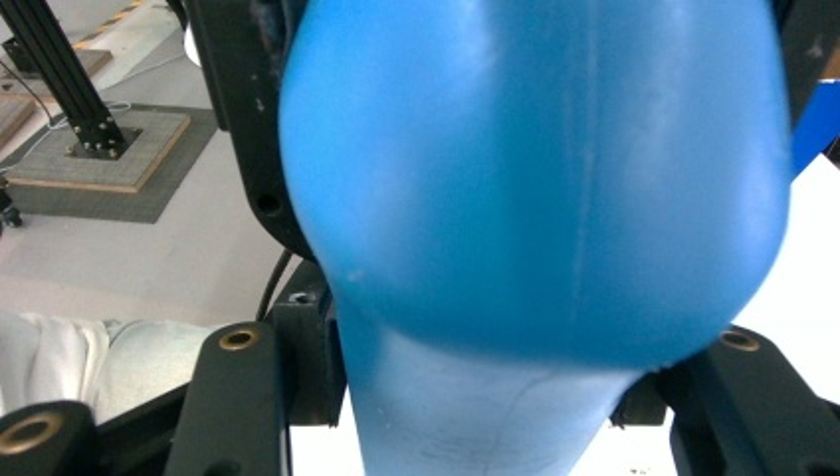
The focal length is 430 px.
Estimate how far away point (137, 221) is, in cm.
121.6
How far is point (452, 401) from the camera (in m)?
0.06
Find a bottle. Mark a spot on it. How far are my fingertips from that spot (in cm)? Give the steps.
Where the fingertips would meet: at (453, 262), depth ≈ 11.2 cm
Bottle: at (535, 179), depth ≈ 4.2 cm
Forward = object depth − fingertip depth = 4.2 − 11.2 = -7.0 cm
Right of the fingertips ≈ 0.3 cm
Down from the fingertips ≈ -1.2 cm
Distance = √(forward² + right² + down²) = √((-7.0)² + 0.3² + (-1.2)²) = 7.1 cm
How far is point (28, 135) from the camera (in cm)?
140.8
